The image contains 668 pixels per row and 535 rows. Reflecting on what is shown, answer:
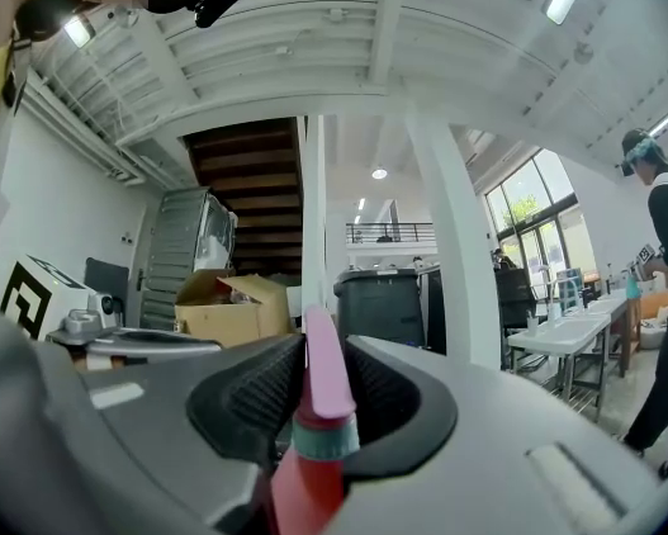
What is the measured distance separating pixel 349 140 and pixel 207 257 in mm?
5539

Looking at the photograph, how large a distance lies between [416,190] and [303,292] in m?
6.98

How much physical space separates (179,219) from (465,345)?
6.690ft

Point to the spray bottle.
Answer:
(326,402)

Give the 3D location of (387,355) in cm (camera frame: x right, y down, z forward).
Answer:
(2.5, 4.1, 8.6)

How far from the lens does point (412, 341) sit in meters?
1.14

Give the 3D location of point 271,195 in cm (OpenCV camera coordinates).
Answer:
(-74.7, -85.3, 212.3)

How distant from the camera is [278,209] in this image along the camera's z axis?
2.21 metres

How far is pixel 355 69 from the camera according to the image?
3.562ft

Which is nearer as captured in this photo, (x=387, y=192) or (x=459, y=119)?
(x=459, y=119)

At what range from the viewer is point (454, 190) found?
3.174 ft

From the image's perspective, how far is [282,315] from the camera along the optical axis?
1116 millimetres

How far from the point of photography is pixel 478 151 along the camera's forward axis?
4348mm

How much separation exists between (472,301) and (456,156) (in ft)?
2.98

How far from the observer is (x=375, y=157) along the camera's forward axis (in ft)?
18.89

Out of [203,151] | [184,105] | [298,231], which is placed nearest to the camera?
[184,105]

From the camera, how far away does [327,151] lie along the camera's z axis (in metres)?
5.47

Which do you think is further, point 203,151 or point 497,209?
point 497,209
